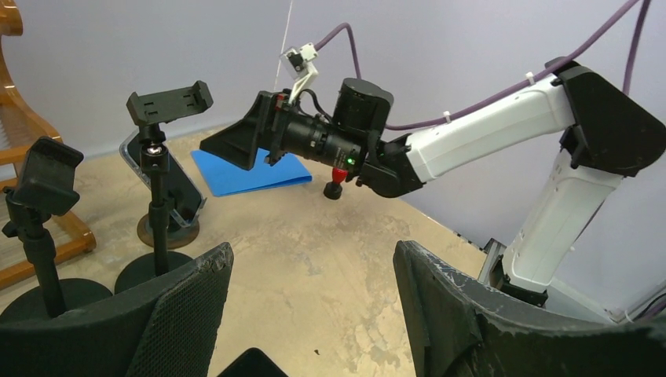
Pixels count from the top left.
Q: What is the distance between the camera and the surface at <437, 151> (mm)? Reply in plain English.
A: Looks like 407mm.
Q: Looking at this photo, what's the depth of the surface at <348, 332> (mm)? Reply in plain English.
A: About 506mm from the camera.
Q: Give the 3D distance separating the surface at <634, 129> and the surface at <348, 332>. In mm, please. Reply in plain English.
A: About 426mm.
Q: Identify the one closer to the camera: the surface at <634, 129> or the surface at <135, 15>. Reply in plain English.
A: The surface at <634, 129> is in front.
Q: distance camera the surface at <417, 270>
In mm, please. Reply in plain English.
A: Estimated at 124mm.
